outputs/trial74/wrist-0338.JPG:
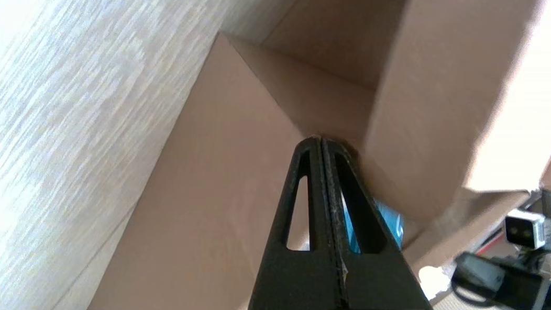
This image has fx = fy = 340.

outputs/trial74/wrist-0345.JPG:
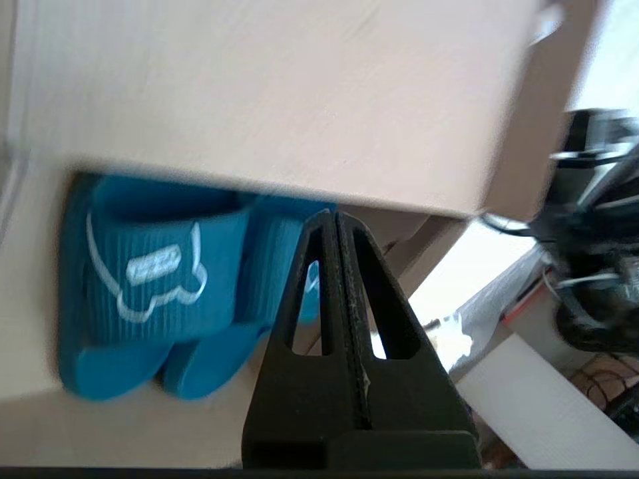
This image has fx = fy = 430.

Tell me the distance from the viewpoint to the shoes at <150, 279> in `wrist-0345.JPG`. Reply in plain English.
The estimated depth of the shoes at <150, 279> in `wrist-0345.JPG` from the camera is 23.3 cm.
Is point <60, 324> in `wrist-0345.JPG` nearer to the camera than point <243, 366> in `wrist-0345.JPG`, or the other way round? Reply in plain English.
Between point <243, 366> in `wrist-0345.JPG` and point <60, 324> in `wrist-0345.JPG`, the one that comes first in depth is point <60, 324> in `wrist-0345.JPG`.
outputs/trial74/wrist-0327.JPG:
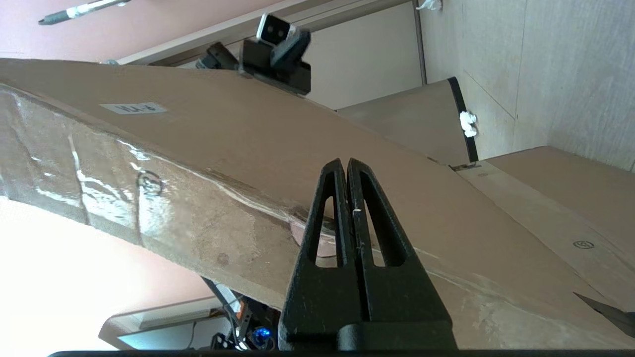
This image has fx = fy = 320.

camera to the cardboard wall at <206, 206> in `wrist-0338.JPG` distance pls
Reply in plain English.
The range from the camera to the cardboard wall at <206, 206> in `wrist-0338.JPG` is 18.7 cm.
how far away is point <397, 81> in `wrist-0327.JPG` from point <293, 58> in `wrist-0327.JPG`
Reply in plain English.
Straight-line distance, point <293, 58> in `wrist-0327.JPG` to point <397, 81> in `wrist-0327.JPG`: 64.6 cm.
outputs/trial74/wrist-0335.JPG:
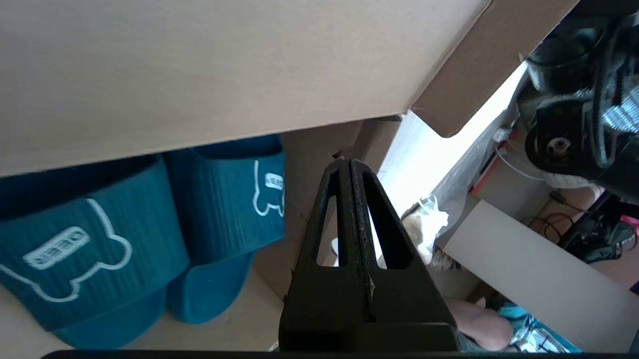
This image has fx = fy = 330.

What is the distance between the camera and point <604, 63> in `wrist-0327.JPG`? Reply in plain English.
The distance from the camera to point <604, 63> in `wrist-0327.JPG` is 28.9 cm.
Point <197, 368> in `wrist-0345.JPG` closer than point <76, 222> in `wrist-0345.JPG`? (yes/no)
No
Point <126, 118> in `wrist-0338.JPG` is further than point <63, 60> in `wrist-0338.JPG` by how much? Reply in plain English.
The depth of point <126, 118> in `wrist-0338.JPG` exceeds that of point <63, 60> in `wrist-0338.JPG` by 3.5 cm.
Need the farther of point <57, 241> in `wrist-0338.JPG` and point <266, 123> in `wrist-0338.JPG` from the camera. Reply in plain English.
Between point <57, 241> in `wrist-0338.JPG` and point <266, 123> in `wrist-0338.JPG`, the greater distance from the camera belongs to point <57, 241> in `wrist-0338.JPG`.
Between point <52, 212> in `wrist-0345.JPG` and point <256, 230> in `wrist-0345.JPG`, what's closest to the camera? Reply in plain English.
Between point <52, 212> in `wrist-0345.JPG` and point <256, 230> in `wrist-0345.JPG`, the one more in the foreground is point <52, 212> in `wrist-0345.JPG`.
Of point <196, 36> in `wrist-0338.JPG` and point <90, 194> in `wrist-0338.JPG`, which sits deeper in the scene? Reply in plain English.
Comparing how far point <196, 36> in `wrist-0338.JPG` and point <90, 194> in `wrist-0338.JPG` are from the camera, the farther is point <90, 194> in `wrist-0338.JPG`.
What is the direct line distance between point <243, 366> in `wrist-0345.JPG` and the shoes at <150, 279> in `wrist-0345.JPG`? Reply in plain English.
The distance of point <243, 366> in `wrist-0345.JPG` from the shoes at <150, 279> in `wrist-0345.JPG` is about 22.3 cm.
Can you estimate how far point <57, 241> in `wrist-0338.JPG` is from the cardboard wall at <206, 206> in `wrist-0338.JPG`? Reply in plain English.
The Euclidean distance from the cardboard wall at <206, 206> in `wrist-0338.JPG` to point <57, 241> in `wrist-0338.JPG` measures 11.8 cm.
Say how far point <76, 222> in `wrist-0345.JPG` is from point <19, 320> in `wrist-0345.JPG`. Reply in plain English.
A string stretched from point <76, 222> in `wrist-0345.JPG` to point <19, 320> in `wrist-0345.JPG` would measure 10.3 cm.
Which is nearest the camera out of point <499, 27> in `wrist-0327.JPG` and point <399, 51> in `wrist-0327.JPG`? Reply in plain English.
Between point <499, 27> in `wrist-0327.JPG` and point <399, 51> in `wrist-0327.JPG`, the one that comes first in depth is point <499, 27> in `wrist-0327.JPG`.
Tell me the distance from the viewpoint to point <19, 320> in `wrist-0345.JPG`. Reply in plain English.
The camera sees point <19, 320> in `wrist-0345.JPG` at a depth of 26.9 cm.
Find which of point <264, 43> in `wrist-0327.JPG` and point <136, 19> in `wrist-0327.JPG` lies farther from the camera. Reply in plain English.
Comparing how far point <264, 43> in `wrist-0327.JPG` and point <136, 19> in `wrist-0327.JPG` are from the camera, the farther is point <136, 19> in `wrist-0327.JPG`.
